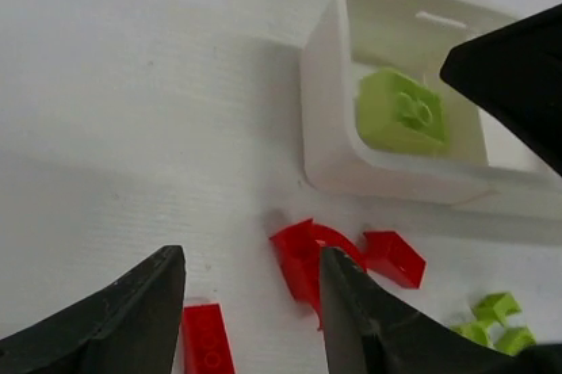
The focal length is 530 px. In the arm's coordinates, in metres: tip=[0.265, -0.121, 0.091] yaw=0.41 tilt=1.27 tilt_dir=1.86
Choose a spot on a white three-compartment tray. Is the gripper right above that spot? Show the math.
White three-compartment tray: pixel (379, 22)
Spot straight below the gripper: (194, 301)
Error right in the picture ~ 0.079 m
Error up in the picture ~ 0.139 m
Picture right, in the arm's axes = (cos(yaw), sin(yaw)) = (cos(0.41), sin(0.41)) = (0.917, 0.399)
Picture up, in the arm's axes = (-sin(yaw), cos(yaw)) = (-0.399, 0.917)
Move = error right * picture right + error up * picture up = 0.079 * (0.917, 0.399) + 0.139 * (-0.399, 0.917) = (0.017, 0.159) m
Target = tip + move = (0.265, -0.121) + (0.017, 0.159) = (0.282, 0.038) m
Distance to move = sqrt(0.017**2 + 0.159**2) = 0.160 m
Lined up (within 0.02 m)? 0.160 >= 0.02, so no
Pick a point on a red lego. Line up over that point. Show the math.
Red lego: pixel (209, 362)
Spot straight below the gripper: (194, 301)
Error right in the picture ~ 0.006 m
Error up in the picture ~ -0.024 m
Picture right, in the arm's axes = (cos(yaw), sin(yaw)) = (cos(0.41), sin(0.41)) = (0.917, 0.399)
Picture up, in the arm's axes = (-sin(yaw), cos(yaw)) = (-0.399, 0.917)
Move = error right * picture right + error up * picture up = 0.006 * (0.917, 0.399) + (-0.024) * (-0.399, 0.917) = (0.015, -0.020) m
Target = tip + move = (0.265, -0.121) + (0.015, -0.020) = (0.280, -0.141) m
Distance to move = sqrt(0.015**2 + (-0.020)**2) = 0.025 m
Lined up already (within 0.02 m)? 0.025 >= 0.02, so no
